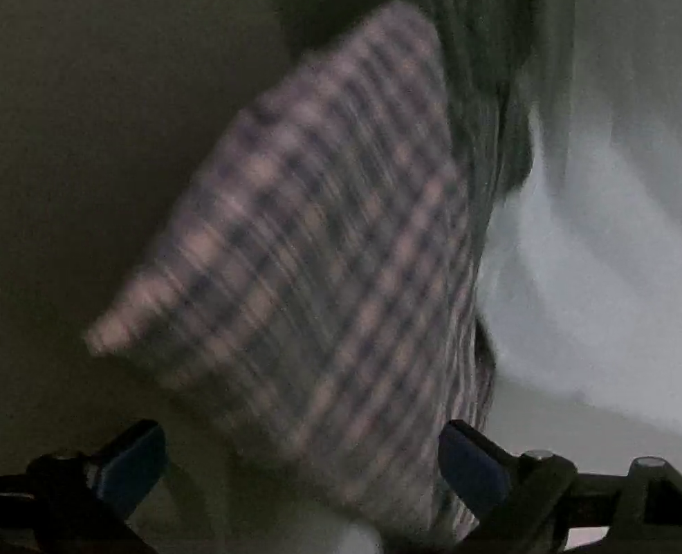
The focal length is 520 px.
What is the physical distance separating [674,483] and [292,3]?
7.56 inches

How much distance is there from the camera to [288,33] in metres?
0.180

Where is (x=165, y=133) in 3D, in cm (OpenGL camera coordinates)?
(-4.8, 4.1, -13.6)

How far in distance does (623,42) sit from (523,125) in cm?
13.9

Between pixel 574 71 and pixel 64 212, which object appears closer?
pixel 64 212

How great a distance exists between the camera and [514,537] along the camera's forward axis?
70 mm

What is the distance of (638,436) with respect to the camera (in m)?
0.806

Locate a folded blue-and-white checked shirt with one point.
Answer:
[322, 275]

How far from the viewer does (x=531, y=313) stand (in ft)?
2.316

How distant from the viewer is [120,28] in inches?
4.35

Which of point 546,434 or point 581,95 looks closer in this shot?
point 581,95

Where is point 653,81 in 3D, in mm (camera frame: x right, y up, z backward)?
(293, 185, -394)

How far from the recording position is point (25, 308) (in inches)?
4.13

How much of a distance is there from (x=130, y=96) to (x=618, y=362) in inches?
30.91

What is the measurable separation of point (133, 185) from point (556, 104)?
47.9 cm

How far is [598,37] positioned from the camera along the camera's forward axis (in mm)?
399

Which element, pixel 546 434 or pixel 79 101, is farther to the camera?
pixel 546 434

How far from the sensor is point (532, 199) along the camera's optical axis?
57.7 cm
